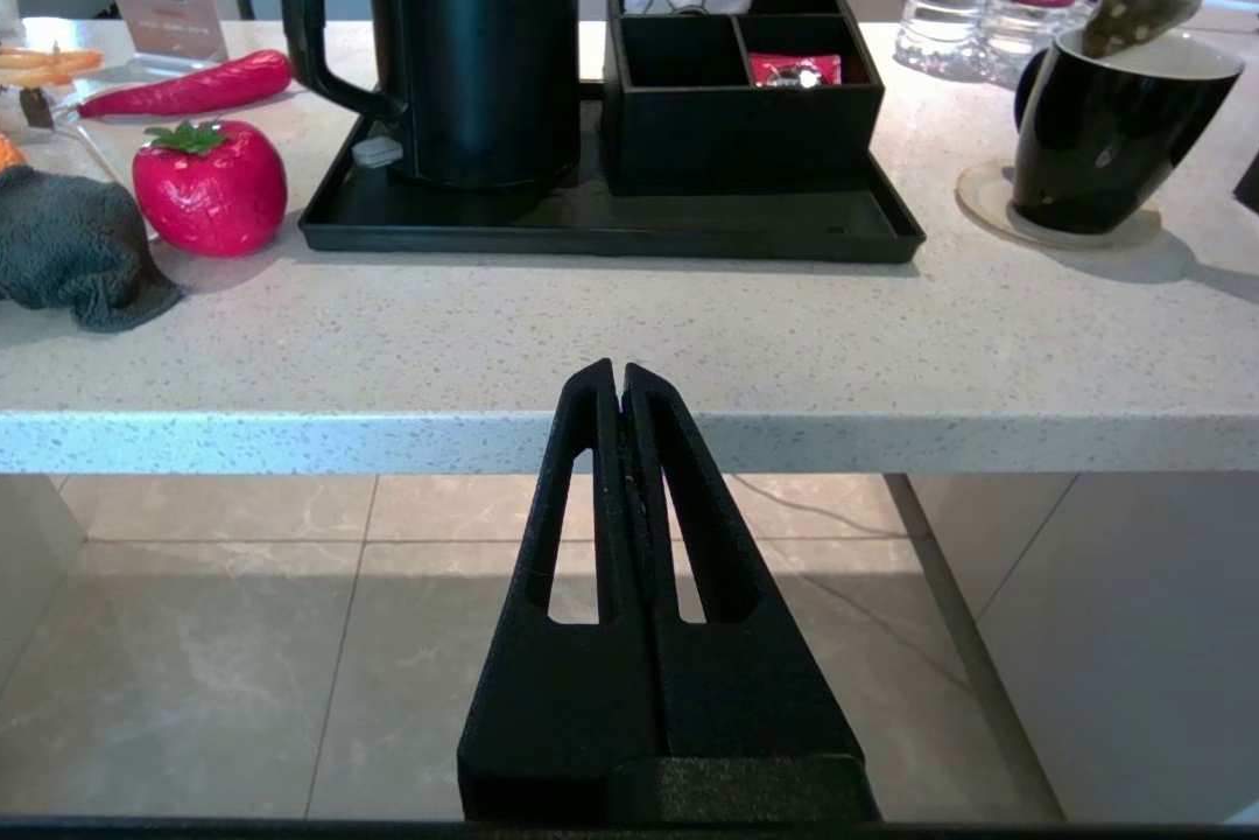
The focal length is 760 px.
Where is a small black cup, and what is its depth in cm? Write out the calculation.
Location: (1112, 130)
Opposite edges: (1035, 76), (1175, 166)
Apparent span = sqrt((1175 - 1035)^2 + (166 - 76)^2) = 166 px
True span ≈ 9.2 cm
Depth = focal length * true span / apparent span = 760 * 9.2 / 166 = 42.1 cm
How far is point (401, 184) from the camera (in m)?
0.518
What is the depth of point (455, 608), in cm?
136.4
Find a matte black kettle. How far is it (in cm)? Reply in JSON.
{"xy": [477, 86], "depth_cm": 46.4}
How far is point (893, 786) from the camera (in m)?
1.108
